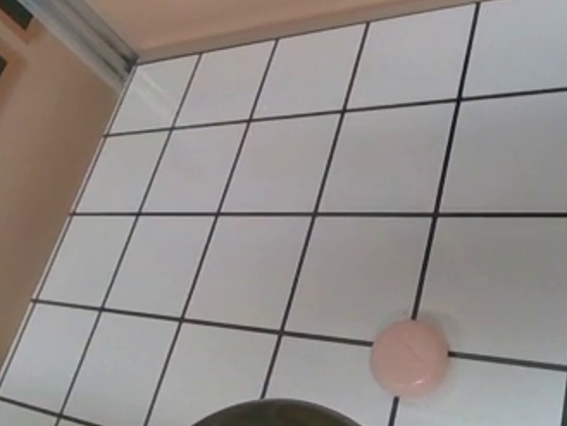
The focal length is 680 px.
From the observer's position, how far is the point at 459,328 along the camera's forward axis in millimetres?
443

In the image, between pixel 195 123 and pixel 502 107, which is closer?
pixel 502 107

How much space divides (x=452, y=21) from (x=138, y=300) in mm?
359

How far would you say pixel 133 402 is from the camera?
54.6 centimetres

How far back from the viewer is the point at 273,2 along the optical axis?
0.697 metres

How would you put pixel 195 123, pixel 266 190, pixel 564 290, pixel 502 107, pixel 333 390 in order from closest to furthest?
1. pixel 564 290
2. pixel 333 390
3. pixel 502 107
4. pixel 266 190
5. pixel 195 123

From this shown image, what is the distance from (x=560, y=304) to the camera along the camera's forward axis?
0.419 meters

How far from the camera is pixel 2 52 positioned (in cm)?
72.3

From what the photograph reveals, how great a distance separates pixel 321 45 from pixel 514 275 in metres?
0.302

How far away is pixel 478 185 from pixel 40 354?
0.423 m

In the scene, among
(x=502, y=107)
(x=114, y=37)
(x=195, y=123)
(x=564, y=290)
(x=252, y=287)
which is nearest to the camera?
(x=564, y=290)

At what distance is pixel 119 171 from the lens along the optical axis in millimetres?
710

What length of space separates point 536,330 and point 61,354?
0.413 m

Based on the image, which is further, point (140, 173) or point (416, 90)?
point (140, 173)

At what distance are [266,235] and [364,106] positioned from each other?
5.39 inches

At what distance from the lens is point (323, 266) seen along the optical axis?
0.520m

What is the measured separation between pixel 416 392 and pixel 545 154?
18.5 cm

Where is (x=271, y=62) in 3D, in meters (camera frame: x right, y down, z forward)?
(-0.013, -0.147, 0.672)

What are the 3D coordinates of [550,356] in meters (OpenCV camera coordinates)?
(0.156, 0.084, 0.407)

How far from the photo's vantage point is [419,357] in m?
0.426

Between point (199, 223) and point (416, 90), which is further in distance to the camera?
point (199, 223)

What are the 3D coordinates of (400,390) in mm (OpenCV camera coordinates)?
(72, 110, 427)

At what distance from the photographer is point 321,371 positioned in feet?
1.561
